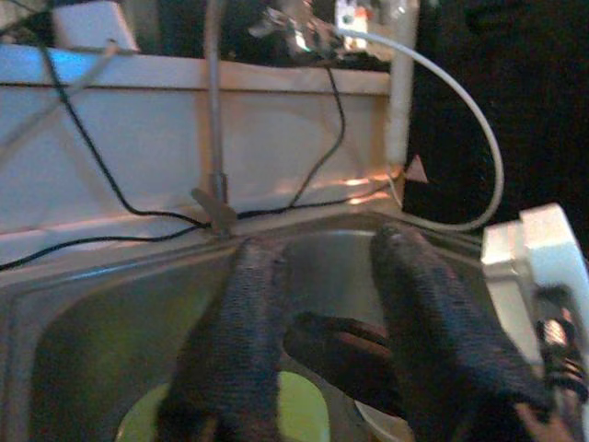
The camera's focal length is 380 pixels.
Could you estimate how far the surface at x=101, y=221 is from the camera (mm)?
460mm

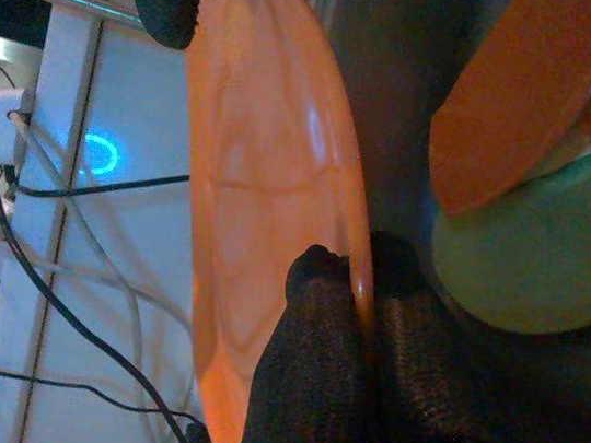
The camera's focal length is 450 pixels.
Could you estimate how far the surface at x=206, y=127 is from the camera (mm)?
230mm

